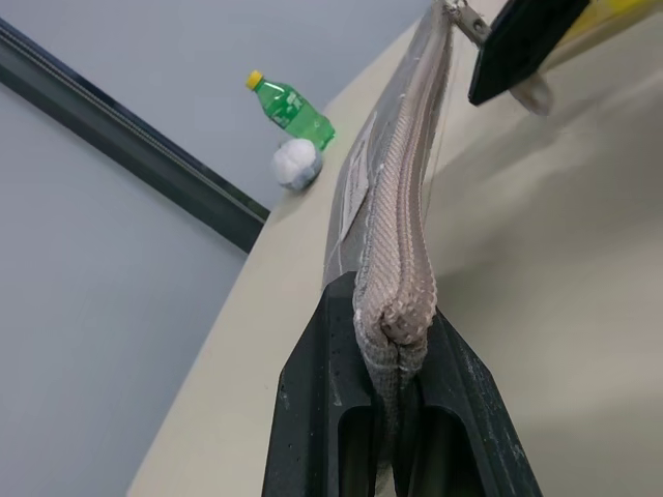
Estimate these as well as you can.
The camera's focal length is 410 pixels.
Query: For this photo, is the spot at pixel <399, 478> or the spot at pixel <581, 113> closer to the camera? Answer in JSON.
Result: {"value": "spot at pixel <399, 478>"}
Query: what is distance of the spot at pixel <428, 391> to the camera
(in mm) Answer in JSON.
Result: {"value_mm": 60}
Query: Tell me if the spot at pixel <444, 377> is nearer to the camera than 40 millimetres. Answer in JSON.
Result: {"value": false}
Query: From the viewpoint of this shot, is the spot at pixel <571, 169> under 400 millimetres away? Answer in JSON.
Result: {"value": true}
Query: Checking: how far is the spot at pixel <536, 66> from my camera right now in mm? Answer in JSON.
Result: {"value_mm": 179}
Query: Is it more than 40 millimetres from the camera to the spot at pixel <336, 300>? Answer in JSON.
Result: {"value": true}
